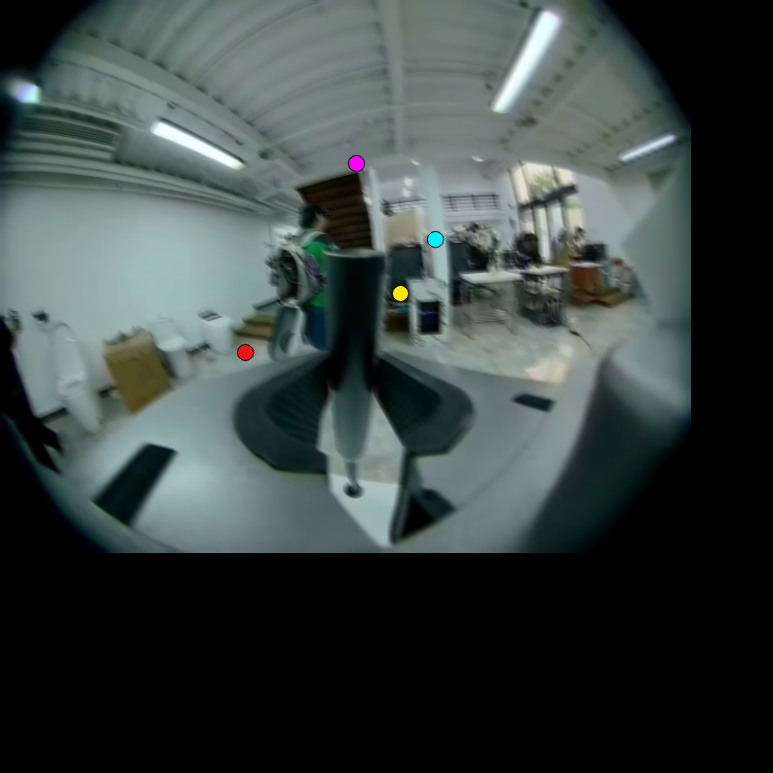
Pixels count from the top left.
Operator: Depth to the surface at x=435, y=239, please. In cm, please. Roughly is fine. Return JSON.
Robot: {"estimate_cm": 210}
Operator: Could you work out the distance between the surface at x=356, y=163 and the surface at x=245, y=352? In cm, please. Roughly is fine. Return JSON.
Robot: {"estimate_cm": 331}
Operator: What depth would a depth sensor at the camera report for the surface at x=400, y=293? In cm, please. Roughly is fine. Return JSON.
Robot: {"estimate_cm": 256}
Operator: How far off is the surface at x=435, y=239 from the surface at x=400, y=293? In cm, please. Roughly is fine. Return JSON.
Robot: {"estimate_cm": 100}
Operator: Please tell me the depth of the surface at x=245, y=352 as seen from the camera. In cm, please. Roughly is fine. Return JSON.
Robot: {"estimate_cm": 202}
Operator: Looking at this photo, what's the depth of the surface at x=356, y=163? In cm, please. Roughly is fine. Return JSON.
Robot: {"estimate_cm": 223}
